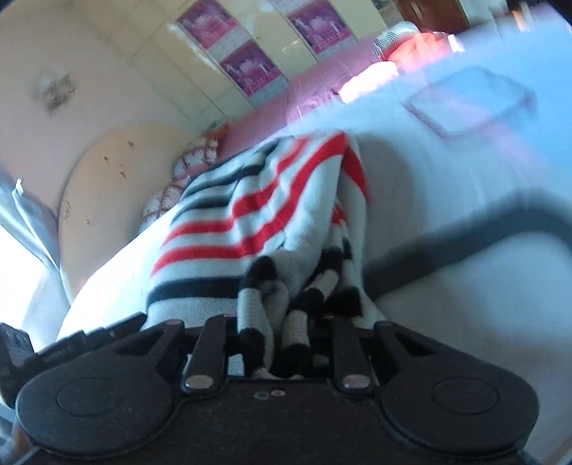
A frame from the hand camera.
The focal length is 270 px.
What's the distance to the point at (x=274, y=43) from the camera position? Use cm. About 182.5cm.
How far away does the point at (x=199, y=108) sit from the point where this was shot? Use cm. About 227.7cm.
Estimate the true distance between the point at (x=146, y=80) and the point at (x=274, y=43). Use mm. About 1253mm.
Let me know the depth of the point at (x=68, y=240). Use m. About 1.023m.
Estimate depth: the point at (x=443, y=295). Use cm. About 12.3cm.
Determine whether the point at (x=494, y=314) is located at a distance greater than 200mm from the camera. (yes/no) No.
